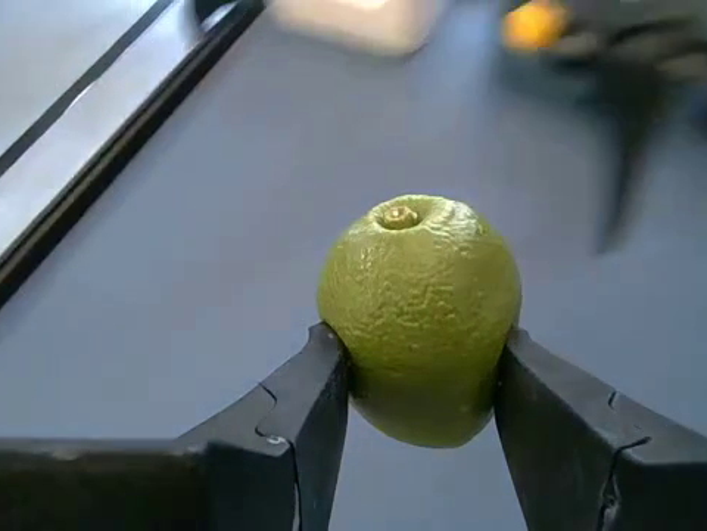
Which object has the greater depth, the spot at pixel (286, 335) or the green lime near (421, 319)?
The spot at pixel (286, 335).
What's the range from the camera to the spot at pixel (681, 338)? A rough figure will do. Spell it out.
Three hundred forty millimetres.
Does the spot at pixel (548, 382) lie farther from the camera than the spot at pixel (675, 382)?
Nope.
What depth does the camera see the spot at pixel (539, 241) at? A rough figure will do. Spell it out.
Three hundred eighty-five millimetres.
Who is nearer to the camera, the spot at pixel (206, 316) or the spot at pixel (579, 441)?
The spot at pixel (579, 441).
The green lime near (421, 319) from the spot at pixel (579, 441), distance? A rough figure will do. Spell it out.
Thirty-five millimetres.
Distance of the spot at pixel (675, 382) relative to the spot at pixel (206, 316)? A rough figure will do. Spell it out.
Three hundred forty-six millimetres.
